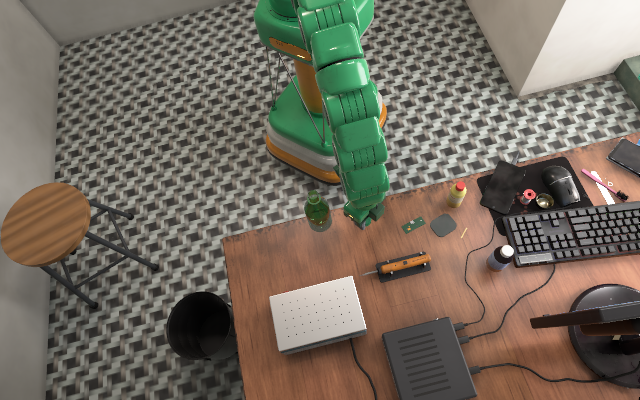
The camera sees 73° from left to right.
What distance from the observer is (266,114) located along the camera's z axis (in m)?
2.23

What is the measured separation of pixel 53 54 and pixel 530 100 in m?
2.62

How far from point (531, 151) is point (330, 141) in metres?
0.96

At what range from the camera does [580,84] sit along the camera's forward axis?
211.5 centimetres

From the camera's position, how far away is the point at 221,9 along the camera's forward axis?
8.486 ft

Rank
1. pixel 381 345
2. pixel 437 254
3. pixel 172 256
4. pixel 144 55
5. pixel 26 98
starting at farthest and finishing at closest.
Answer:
pixel 144 55, pixel 26 98, pixel 172 256, pixel 437 254, pixel 381 345

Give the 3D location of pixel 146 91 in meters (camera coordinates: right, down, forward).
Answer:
(-0.957, -0.598, 2.381)

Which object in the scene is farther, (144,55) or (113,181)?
(144,55)

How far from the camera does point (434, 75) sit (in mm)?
2229

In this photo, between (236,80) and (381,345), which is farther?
(236,80)

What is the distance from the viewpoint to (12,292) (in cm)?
172.8

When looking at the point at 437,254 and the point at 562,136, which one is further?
the point at 562,136

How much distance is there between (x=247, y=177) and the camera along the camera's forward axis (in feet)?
6.86

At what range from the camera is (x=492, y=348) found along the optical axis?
979 millimetres

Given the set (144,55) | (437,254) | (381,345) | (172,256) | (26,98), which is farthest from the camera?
(144,55)

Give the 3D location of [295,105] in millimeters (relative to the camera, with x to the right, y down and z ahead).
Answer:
(-106, -409, 1870)

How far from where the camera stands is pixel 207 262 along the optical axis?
1.93 m

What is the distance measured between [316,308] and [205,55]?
1.92m

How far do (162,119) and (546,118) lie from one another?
1930mm

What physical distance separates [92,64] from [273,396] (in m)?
2.31

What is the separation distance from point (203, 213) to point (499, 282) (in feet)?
4.61

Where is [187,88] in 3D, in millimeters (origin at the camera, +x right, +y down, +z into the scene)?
(-724, -609, 2360)

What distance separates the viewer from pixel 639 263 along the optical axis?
3.356 ft
